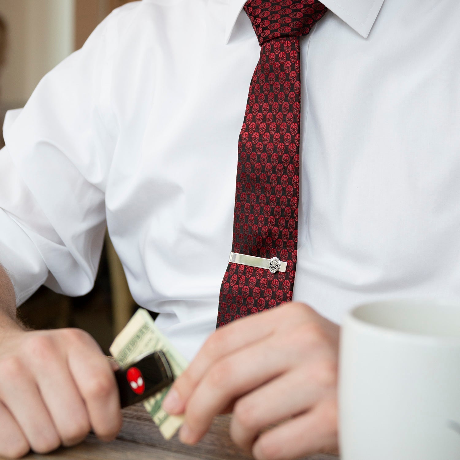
Measured from the camera, the spot at pixel (279, 372) sits behind the spot at pixel (374, 357) by 7.9 cm.
The black money clip at (143, 378) appears at a camera distance of 52.8 cm.
Measured from the camera, the dollar bill at (143, 344) is 53.2 cm away.
Between the spot at pixel (417, 360) and the spot at pixel (45, 381), the one that comes first in depth is the spot at pixel (417, 360).
The 3D distance between the black money clip at (143, 378) and the dollar bill at (143, 344) comes to 2.3 cm.
Measured in 3D, the distance from the spot at pixel (279, 372) to the spot at pixel (45, 381) is 17.1 cm.
The 3D distance between the spot at pixel (417, 360) and the spot at pixel (374, 357) comes to 2.4 cm.
